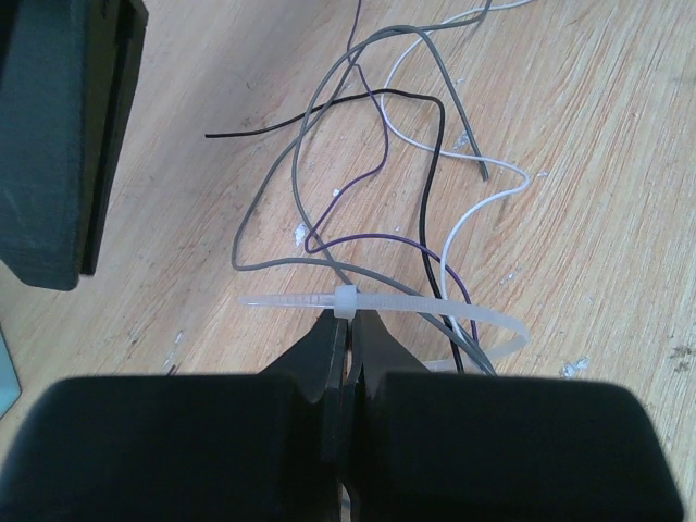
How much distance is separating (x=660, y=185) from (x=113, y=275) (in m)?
0.366

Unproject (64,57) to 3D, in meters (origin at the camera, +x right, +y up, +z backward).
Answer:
(-0.064, 0.046, -0.095)

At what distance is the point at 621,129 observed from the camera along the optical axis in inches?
8.42

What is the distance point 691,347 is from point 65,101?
0.736 ft

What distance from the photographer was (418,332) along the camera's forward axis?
21.6 centimetres

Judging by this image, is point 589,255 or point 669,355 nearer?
point 669,355

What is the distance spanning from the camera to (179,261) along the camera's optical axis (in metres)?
0.313

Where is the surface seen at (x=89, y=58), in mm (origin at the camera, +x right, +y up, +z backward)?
(-60, 47, -97)

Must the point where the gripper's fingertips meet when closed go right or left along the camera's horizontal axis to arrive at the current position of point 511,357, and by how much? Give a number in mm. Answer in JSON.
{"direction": "right", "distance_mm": 80}

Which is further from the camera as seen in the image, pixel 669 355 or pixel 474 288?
pixel 474 288

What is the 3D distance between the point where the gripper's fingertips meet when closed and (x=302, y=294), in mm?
105

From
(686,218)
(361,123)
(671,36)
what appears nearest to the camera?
(686,218)

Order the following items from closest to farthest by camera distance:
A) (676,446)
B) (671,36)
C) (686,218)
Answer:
(676,446) → (686,218) → (671,36)

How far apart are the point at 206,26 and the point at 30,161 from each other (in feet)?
1.364

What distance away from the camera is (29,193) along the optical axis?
0.107 m

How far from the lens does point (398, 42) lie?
0.311 metres

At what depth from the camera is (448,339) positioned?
20.6 centimetres

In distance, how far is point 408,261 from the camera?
23.4 cm

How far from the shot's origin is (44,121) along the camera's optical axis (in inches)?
4.01

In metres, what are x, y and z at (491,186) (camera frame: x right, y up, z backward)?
(0.078, 0.041, -0.232)

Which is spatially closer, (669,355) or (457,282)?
(669,355)

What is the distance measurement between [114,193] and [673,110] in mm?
416

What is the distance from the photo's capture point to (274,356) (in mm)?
245

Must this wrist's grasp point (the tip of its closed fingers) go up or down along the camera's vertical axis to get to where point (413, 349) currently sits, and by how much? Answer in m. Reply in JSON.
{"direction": "down", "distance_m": 0.026}

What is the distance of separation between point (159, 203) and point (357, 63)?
7.70 inches

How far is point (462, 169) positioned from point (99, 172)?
0.606ft

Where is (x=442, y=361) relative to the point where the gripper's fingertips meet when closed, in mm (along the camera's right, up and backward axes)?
(51, -30, -54)
